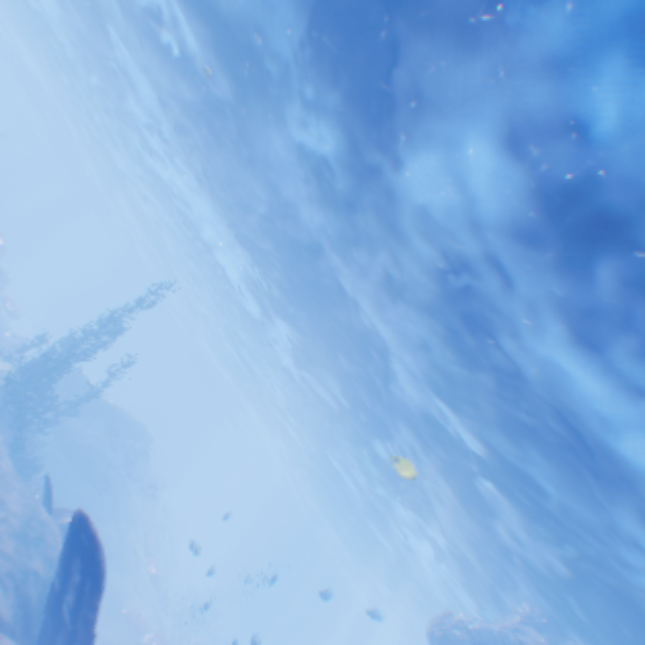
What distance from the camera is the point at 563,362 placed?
1318 cm

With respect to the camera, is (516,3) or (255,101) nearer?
(516,3)

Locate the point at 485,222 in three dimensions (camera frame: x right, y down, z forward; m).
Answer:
(2.86, -1.77, 12.66)

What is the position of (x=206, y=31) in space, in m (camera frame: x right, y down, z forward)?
(-3.29, -7.91, 18.21)

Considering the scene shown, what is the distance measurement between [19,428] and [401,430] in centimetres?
1347

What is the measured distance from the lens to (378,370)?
22.6 meters

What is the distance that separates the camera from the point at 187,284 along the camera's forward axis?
4804 centimetres

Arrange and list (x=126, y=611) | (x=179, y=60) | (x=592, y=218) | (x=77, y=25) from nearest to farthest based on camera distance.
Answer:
(x=592, y=218) < (x=179, y=60) < (x=126, y=611) < (x=77, y=25)

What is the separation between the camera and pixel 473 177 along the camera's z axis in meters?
12.2

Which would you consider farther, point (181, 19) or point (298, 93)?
point (181, 19)

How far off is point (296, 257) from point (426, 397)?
21.5 feet

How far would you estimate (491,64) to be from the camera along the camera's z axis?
10.3m

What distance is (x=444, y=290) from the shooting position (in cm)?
1545

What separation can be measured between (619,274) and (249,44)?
1048 cm

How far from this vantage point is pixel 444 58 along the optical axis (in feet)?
36.1

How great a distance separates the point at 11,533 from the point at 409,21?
516 inches

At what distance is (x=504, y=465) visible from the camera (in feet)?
60.2

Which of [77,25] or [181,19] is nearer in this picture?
[181,19]

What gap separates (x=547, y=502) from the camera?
17.4 metres

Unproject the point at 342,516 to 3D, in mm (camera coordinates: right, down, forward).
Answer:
(1218, 14816, 49733)

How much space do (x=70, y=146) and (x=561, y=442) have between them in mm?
57652

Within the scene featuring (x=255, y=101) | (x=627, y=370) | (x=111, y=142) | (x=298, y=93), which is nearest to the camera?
(x=627, y=370)

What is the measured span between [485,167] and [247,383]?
41363 mm
